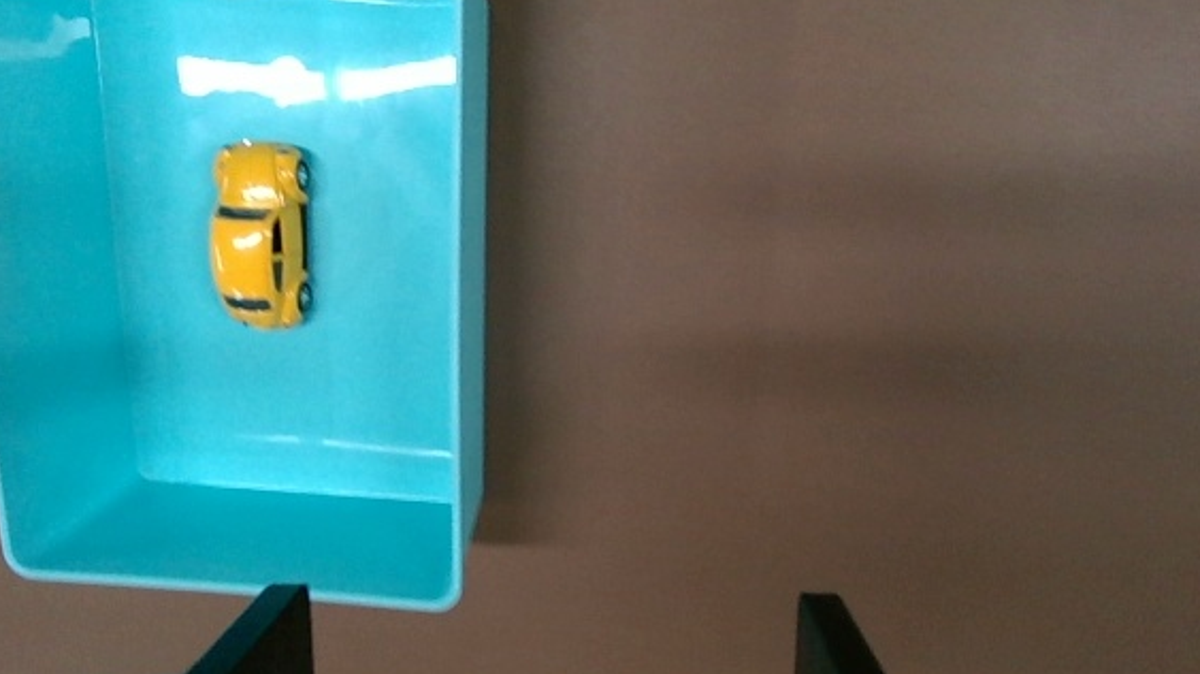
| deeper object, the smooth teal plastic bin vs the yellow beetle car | the smooth teal plastic bin |
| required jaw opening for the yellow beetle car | 48 millimetres |
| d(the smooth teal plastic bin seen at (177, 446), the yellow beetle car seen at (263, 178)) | 190 millimetres |
